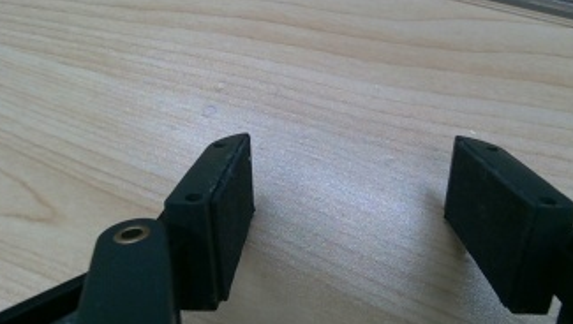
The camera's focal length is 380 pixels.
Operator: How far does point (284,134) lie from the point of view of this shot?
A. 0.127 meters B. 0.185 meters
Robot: A
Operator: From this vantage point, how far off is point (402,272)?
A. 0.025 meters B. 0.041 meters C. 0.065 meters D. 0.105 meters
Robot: D
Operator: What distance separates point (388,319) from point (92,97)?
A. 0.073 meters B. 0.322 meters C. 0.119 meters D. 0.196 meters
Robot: C
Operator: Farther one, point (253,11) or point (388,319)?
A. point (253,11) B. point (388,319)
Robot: A
